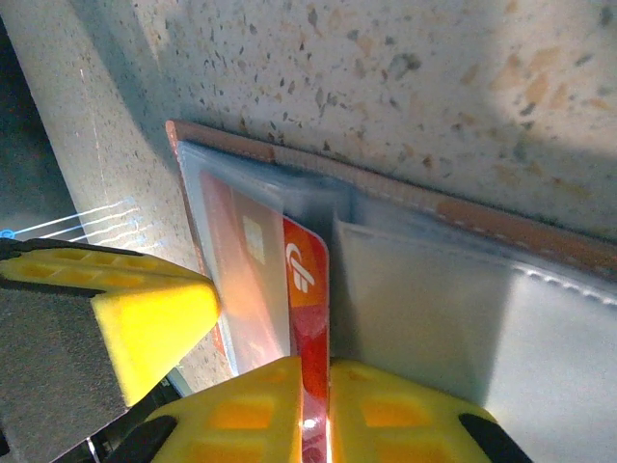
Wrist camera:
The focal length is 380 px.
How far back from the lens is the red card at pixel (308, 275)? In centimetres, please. 7.7 centimetres
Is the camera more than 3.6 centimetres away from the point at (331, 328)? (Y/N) Y
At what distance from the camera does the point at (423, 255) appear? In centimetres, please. 6.4 centimetres
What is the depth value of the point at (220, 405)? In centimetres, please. 6.9 centimetres
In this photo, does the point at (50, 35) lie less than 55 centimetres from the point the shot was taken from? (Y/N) Y
